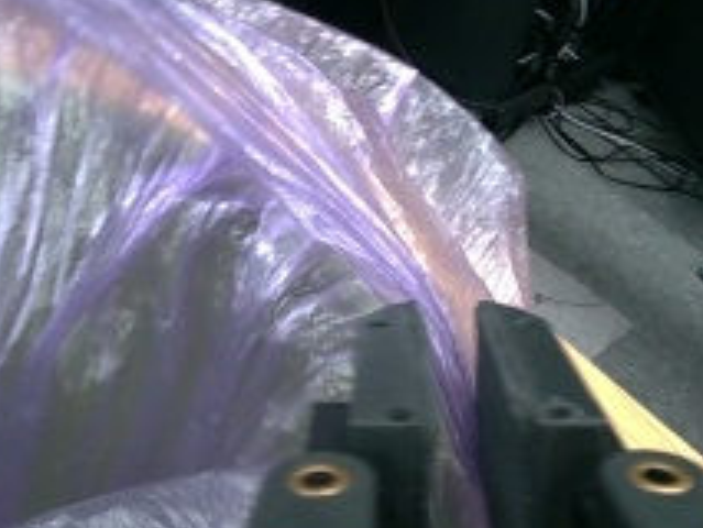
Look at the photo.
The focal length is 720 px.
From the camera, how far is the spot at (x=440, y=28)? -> 1564 millimeters
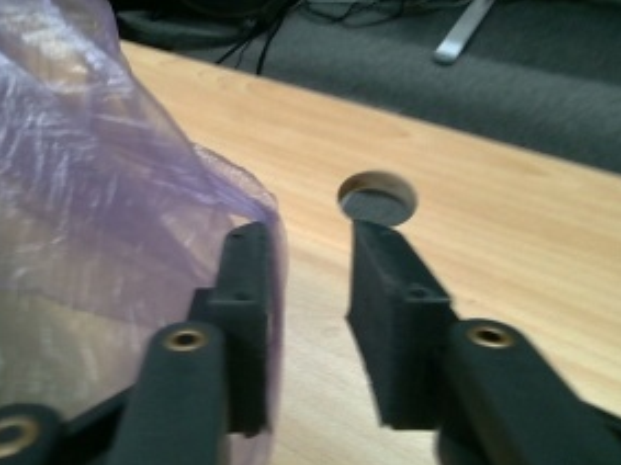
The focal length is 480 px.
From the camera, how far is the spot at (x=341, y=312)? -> 257 millimeters
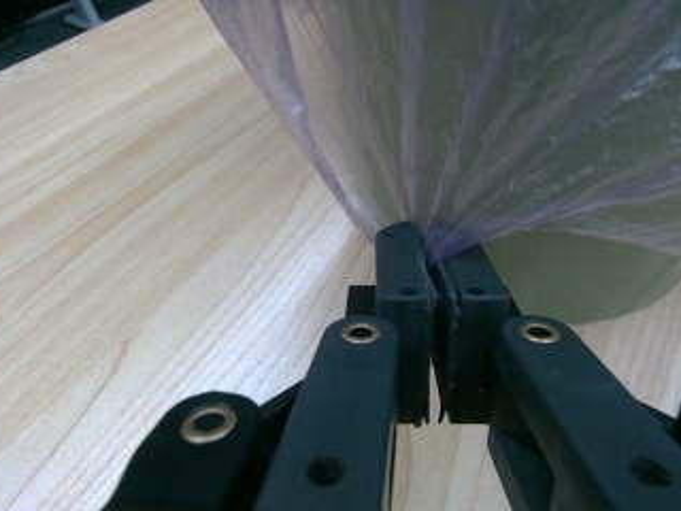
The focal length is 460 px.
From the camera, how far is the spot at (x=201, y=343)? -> 183 millimeters
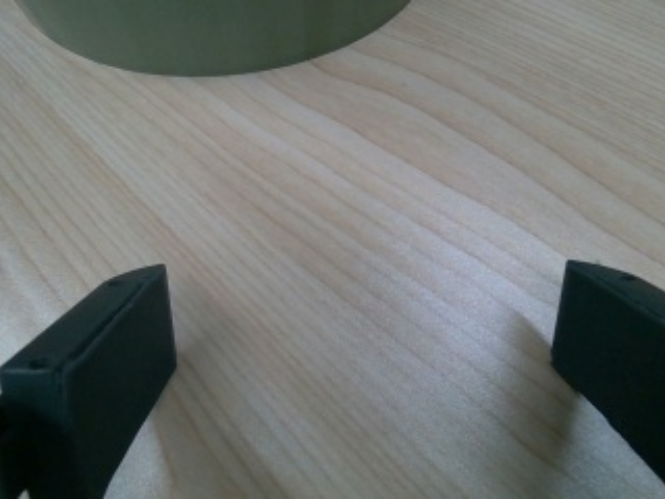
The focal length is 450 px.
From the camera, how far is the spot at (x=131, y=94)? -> 139 millimeters
